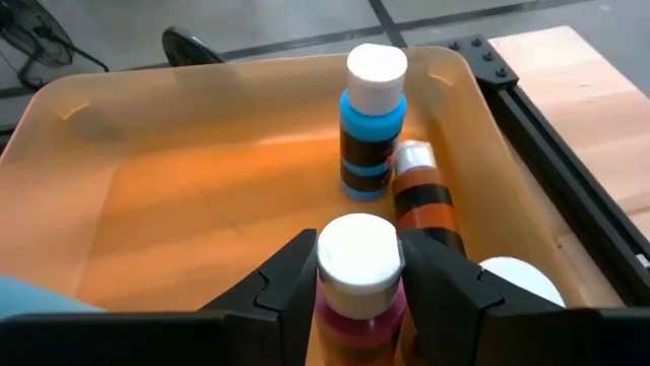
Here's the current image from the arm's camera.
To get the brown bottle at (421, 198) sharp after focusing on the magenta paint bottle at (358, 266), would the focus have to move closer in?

no

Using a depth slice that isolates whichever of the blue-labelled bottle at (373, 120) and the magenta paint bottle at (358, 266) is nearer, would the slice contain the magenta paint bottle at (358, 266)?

yes

